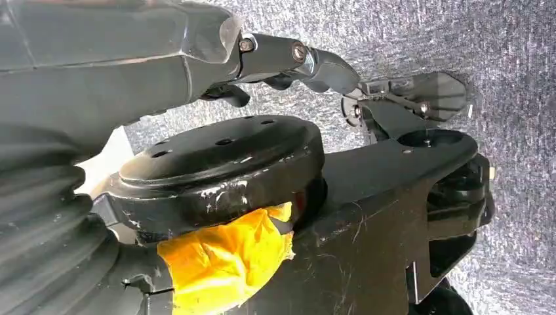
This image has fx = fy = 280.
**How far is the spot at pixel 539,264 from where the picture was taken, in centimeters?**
54.1 cm

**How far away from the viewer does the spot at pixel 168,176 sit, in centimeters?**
10.9 cm

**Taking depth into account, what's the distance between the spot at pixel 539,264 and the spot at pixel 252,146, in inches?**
27.1 in

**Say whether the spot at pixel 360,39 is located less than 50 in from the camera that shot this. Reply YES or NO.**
YES

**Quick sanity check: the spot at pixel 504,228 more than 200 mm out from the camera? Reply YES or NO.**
YES

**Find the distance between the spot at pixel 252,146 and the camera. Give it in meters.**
0.120 m

